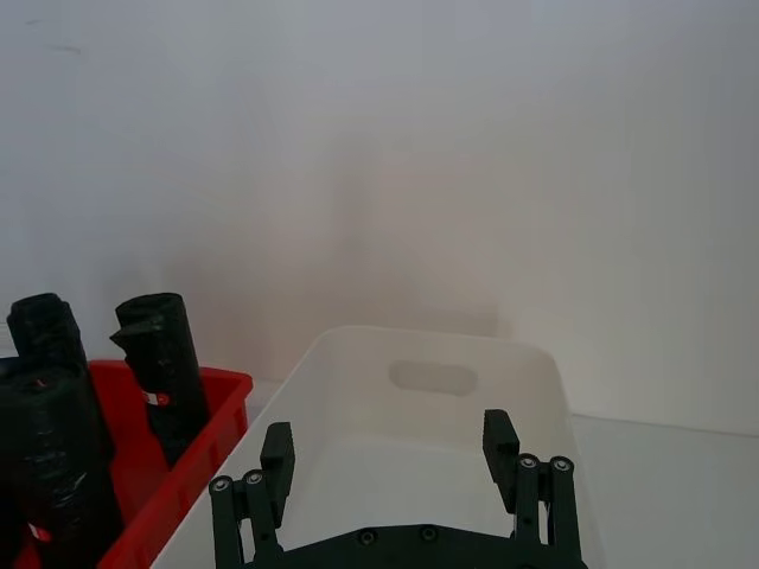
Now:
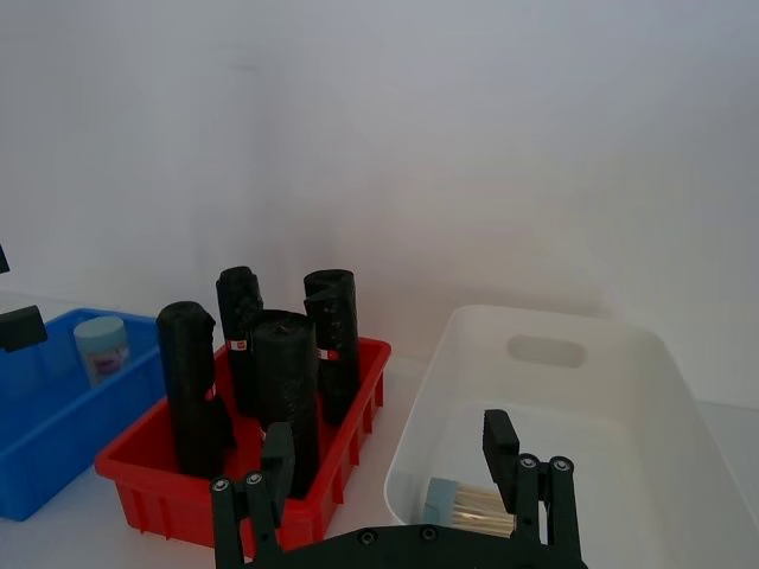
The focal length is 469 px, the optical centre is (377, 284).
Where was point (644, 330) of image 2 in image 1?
[535, 350]
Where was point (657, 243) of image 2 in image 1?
[552, 247]
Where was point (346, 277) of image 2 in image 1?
[173, 303]
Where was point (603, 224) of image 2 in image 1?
[491, 227]
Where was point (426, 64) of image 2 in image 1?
[276, 43]
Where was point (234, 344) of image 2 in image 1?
hidden
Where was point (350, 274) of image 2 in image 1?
[178, 298]
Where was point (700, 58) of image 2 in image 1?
[580, 32]
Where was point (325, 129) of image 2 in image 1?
[170, 124]
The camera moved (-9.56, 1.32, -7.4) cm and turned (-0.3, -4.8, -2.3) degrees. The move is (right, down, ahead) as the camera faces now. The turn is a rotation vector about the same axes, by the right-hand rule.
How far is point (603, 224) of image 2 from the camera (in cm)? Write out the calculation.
Same point in image 1: (491, 227)
Lens distortion: small
Without the rotation = (491, 227) rotated by (0.3, 4.8, 2.3) degrees = (536, 229)
Disparity in x = 536 − 603 = -67 px
Pixels from centre = 536 − 377 = 159 px
Depth = (focal length × move right − pixels from centre × move ahead) / disparity = (469 × (-9.56) − 159 × (-7.4)) / (-67) = (-4483.64 − (-1176.6)) / (-67) = -3307.04 / (-67) = 49.4 cm
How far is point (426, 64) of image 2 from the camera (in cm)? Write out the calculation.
Same point in image 1: (276, 43)
Lens distortion: small
Without the rotation = (276, 43) rotated by (0.3, 4.8, 2.3) degrees = (326, 40)
Disparity in x = 326 − 426 = -100 px
Pixels from centre = 326 − 377 = -51 px
Depth = (focal length × move right − pixels from centre × move ahead) / disparity = (469 × (-9.56) − (-51) × (-7.4)) / (-100) = (-4483.64 − 377.4) / (-100) = -4861.04 / (-100) = 48.6 cm
